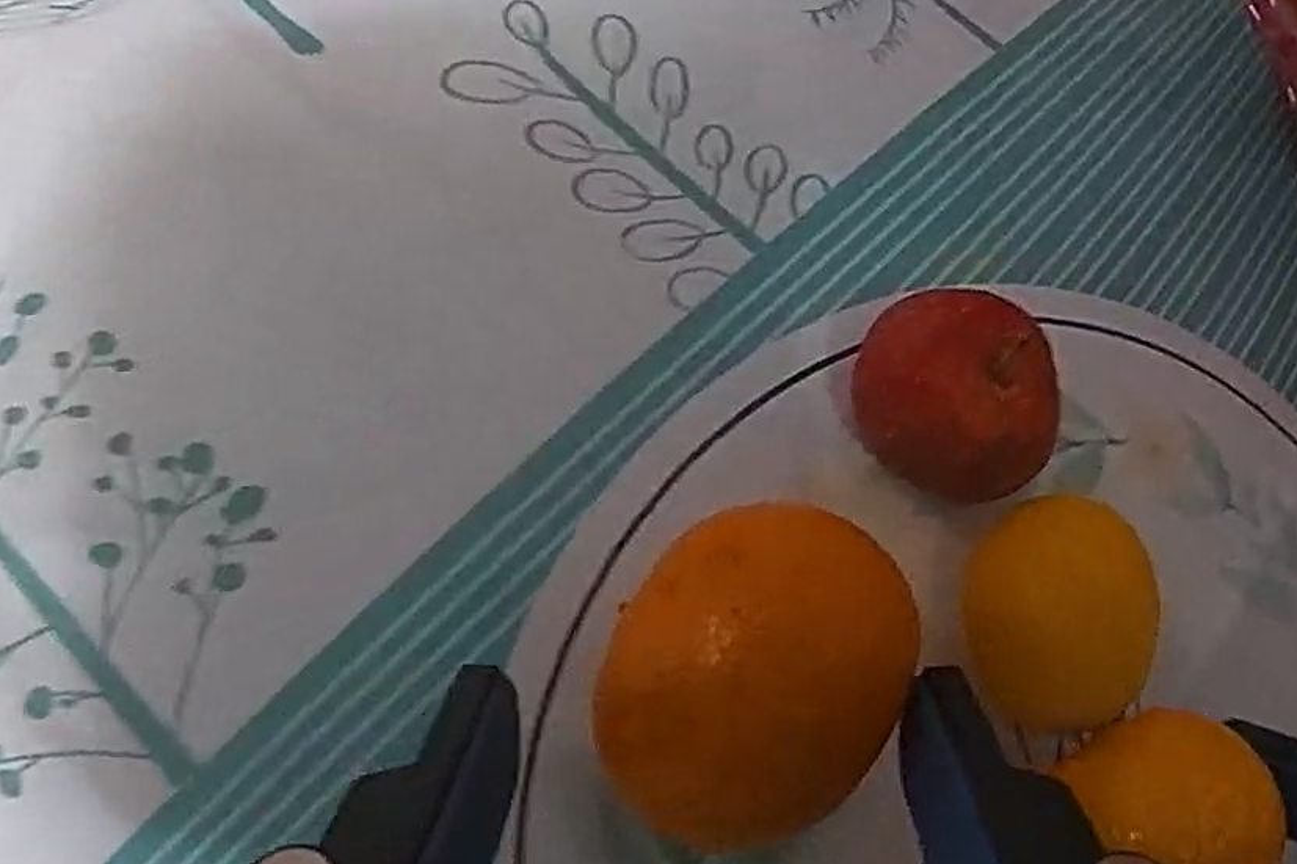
- After mirroring the image left-to-right, is the smaller orange at pixel [1167, 783] on the left or right side?
A) right
B) left
- B
- To centre the smaller orange at pixel [1167, 783] in the shot, which way should the camera pan, right or left?
A) left
B) right
- B
